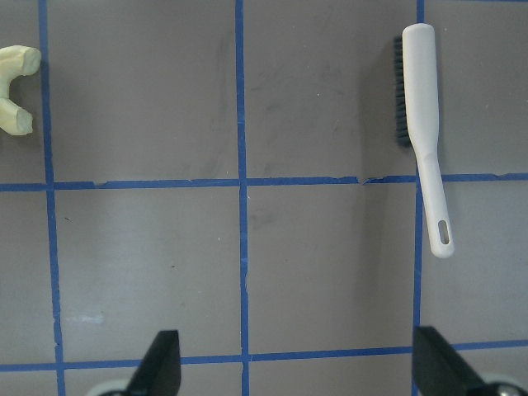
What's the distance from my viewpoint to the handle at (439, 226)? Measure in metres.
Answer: 0.46 metres
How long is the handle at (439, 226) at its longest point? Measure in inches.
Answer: 5 inches
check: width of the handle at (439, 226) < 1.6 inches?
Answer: Yep
